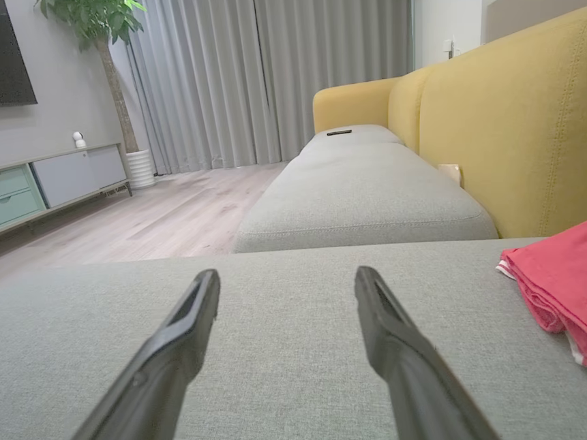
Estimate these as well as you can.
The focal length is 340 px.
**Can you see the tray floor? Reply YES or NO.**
NO

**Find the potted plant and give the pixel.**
(95, 6)

